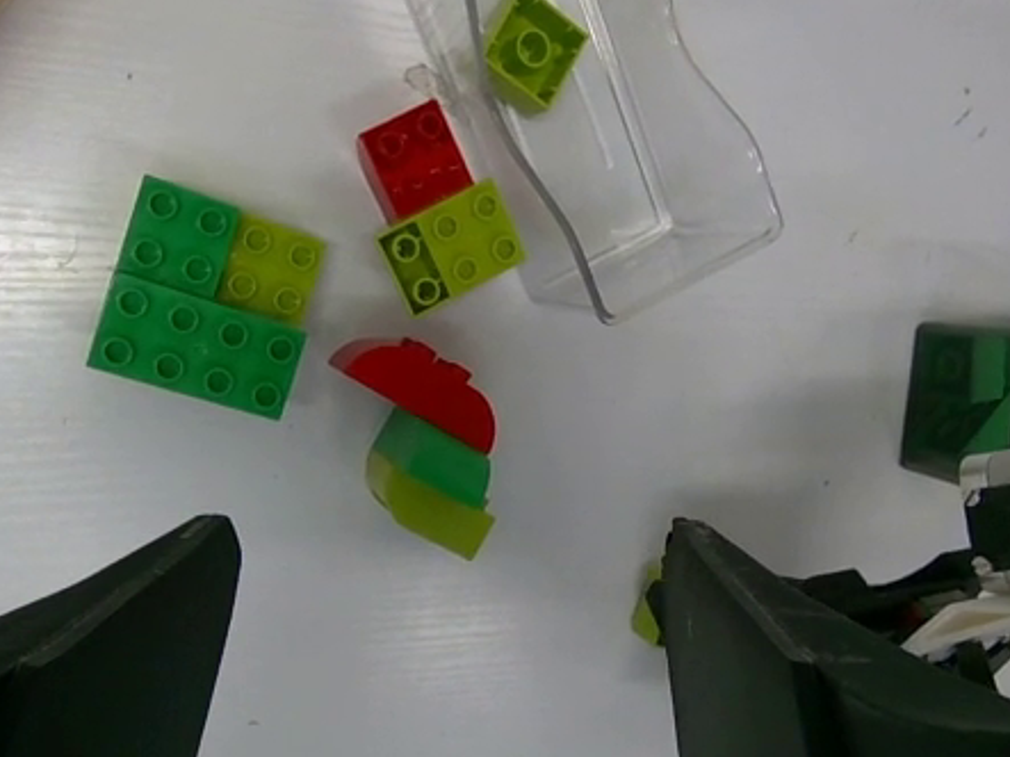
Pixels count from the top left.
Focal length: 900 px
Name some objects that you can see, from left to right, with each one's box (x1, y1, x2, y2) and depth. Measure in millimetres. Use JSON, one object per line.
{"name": "green toy block", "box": [89, 274, 306, 420], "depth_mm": 282}
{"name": "green toy block", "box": [116, 176, 239, 299], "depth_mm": 288}
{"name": "green toy block", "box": [217, 214, 326, 326], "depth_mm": 309}
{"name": "red toy block", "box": [331, 340, 495, 454], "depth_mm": 320}
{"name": "red toy block", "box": [358, 100, 472, 223], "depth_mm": 317}
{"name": "lime green toy block", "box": [367, 451, 495, 561], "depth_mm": 328}
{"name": "green toy block", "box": [372, 408, 490, 508], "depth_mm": 322}
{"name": "green toy block", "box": [378, 180, 527, 317], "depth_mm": 311}
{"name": "lime green toy block", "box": [378, 223, 451, 317], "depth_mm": 305}

